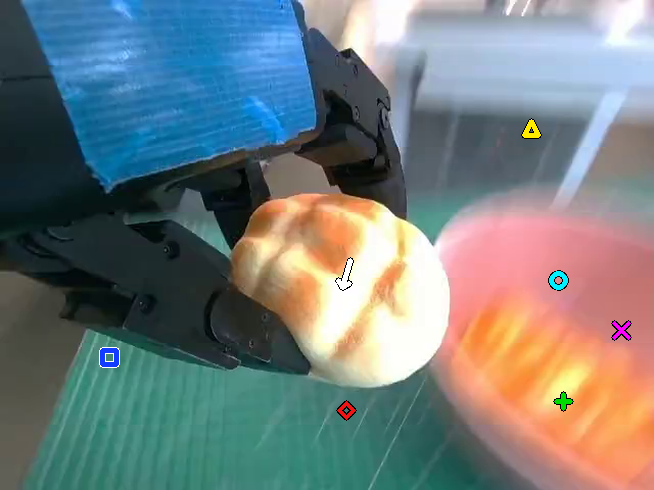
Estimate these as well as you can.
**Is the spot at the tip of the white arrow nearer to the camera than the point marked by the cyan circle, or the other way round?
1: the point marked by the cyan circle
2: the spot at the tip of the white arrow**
2

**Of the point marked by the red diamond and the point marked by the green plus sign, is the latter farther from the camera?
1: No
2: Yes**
1

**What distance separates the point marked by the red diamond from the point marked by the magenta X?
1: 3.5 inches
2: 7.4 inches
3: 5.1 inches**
2

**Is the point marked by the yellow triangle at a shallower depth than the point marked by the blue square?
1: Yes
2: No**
2

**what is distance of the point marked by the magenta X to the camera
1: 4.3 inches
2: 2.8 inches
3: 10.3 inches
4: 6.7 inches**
3

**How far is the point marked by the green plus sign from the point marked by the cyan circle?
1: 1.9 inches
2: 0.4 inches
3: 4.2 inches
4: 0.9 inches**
3

